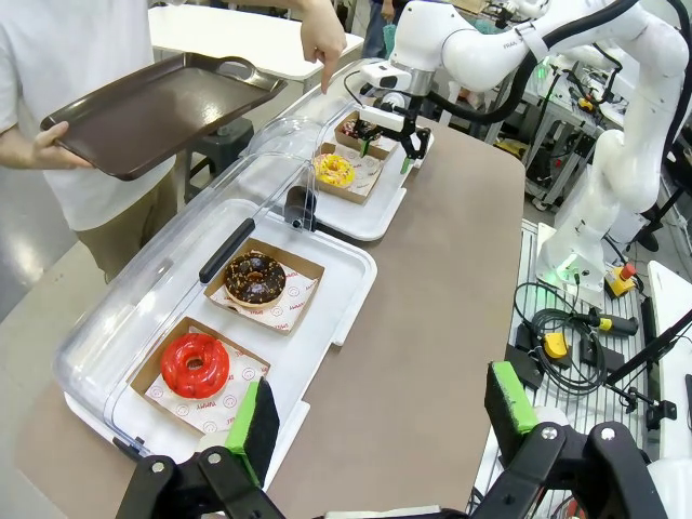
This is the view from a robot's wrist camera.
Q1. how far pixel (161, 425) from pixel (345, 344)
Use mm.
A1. 286

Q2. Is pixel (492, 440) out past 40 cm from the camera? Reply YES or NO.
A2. YES

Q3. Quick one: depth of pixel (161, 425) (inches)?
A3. 17.2

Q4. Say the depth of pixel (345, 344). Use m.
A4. 0.572

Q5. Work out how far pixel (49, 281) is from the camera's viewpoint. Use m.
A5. 1.461

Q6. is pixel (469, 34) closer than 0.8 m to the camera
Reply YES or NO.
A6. YES

